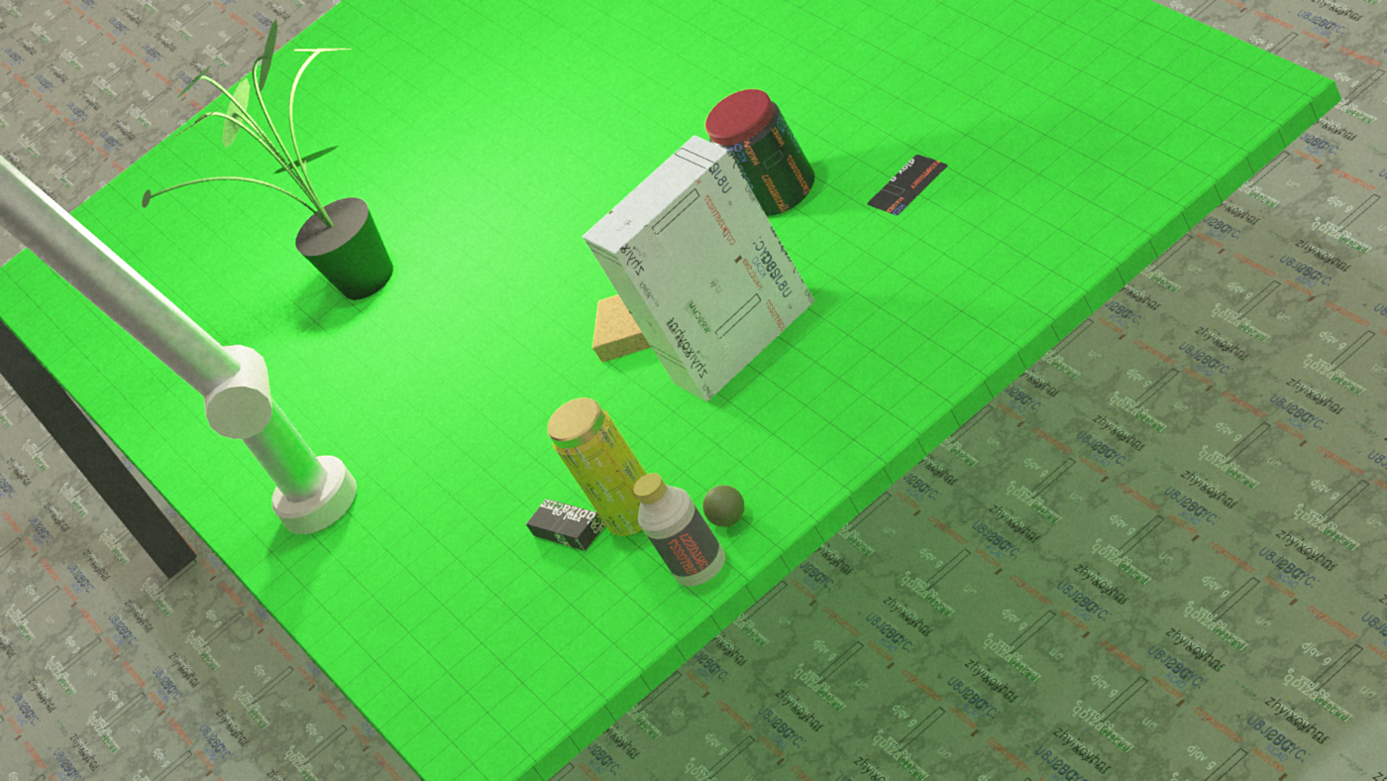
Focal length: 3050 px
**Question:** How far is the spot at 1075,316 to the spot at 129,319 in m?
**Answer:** 0.99 m

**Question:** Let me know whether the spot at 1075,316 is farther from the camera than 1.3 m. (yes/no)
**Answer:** yes

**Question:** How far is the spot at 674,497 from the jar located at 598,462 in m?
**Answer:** 0.11 m

